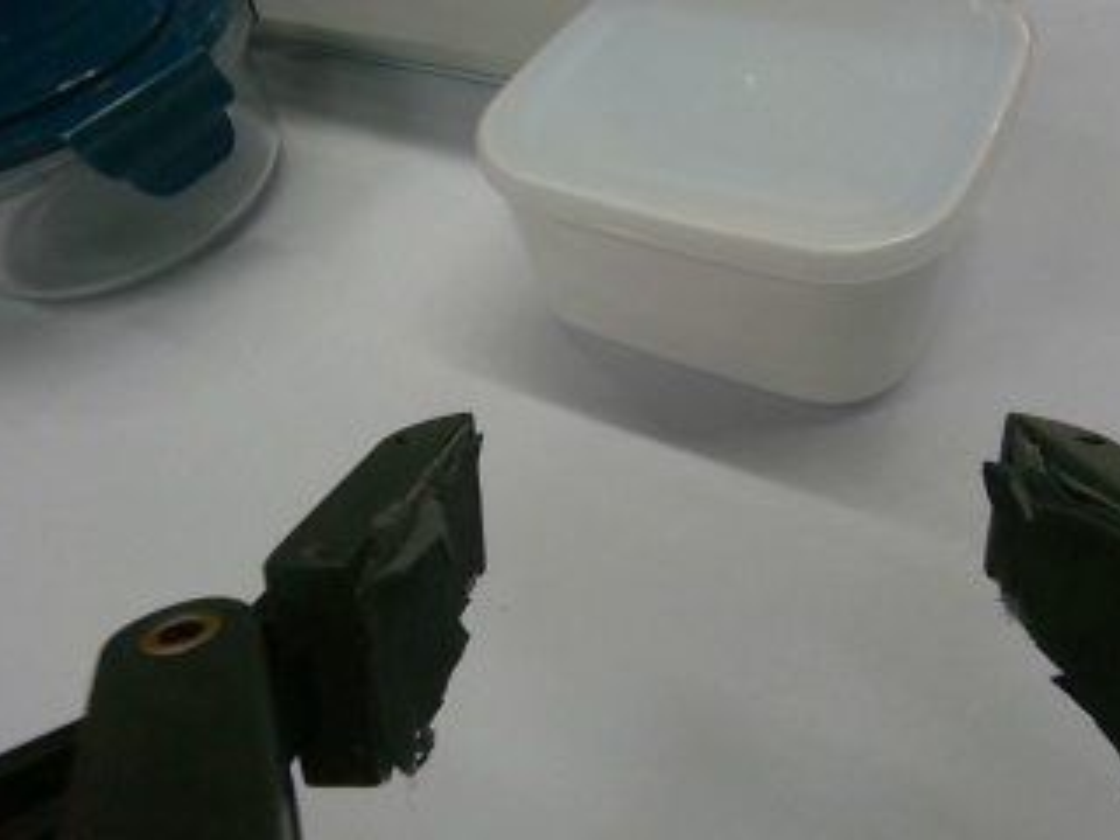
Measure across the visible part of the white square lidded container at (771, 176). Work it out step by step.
Physical span ≈ 10.8 cm
Edges: (509, 203), (978, 203)
Span in pixels = 978 − 509 = 469 px
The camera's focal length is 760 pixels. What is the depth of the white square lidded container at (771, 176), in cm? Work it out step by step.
Depth = focal length × physical span ÷ span in pixels = 760 × 10.8 ÷ 469 = 17.5 cm
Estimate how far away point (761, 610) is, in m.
0.179
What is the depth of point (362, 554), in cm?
7.0
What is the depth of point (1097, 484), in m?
0.080
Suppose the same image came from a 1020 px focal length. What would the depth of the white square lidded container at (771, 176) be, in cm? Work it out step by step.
Depth = focal length × physical span ÷ span in pixels = 1020 × 10.8 ÷ 469 = 23.5 cm
